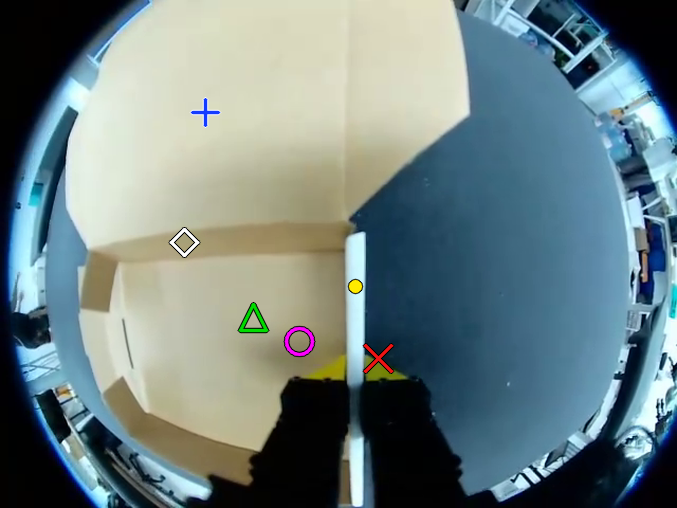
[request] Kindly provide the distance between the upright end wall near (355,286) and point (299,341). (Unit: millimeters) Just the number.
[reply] 52
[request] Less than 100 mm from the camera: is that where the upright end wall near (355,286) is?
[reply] yep
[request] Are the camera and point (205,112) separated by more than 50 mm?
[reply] yep
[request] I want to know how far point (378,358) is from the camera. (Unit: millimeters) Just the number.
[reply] 112
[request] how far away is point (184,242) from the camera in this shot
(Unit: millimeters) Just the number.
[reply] 96
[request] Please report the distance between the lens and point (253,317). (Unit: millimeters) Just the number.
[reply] 104
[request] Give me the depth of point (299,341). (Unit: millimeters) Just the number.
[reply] 105
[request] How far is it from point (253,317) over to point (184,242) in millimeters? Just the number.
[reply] 59
